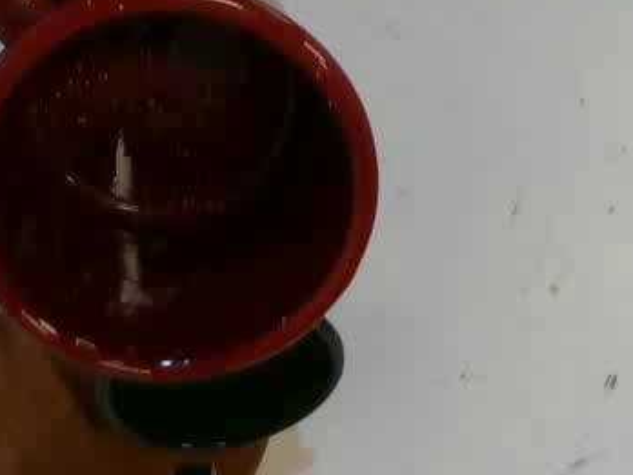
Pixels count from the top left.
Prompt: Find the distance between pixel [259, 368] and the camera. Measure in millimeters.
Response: 403 millimeters

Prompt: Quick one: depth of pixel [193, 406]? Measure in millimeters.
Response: 408 millimeters

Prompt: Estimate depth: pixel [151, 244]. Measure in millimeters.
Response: 330 millimeters

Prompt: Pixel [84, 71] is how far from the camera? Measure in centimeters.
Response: 30.2 centimeters

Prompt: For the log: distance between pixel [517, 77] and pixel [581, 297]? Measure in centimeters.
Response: 13.4 centimeters

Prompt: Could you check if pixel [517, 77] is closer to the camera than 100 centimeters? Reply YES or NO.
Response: YES

